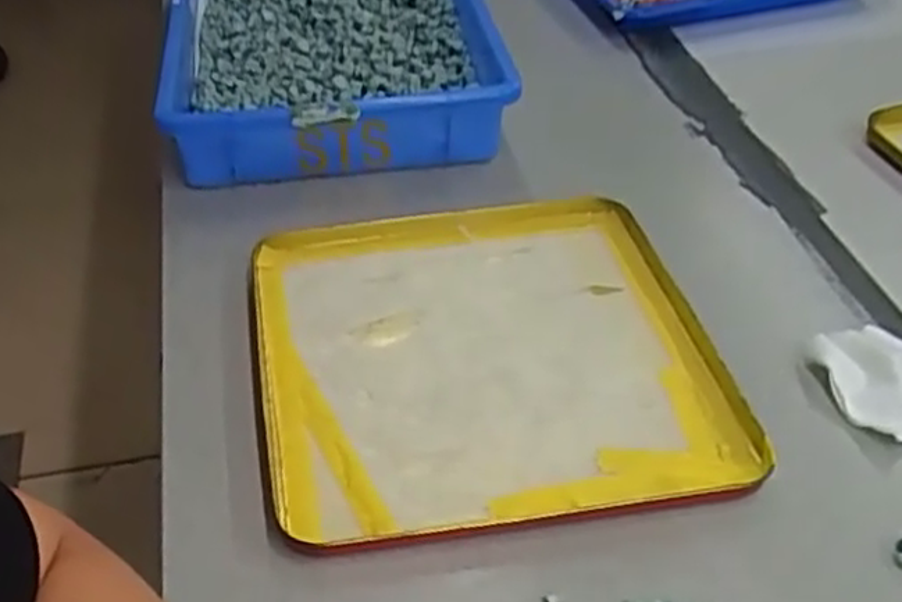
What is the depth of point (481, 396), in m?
0.511
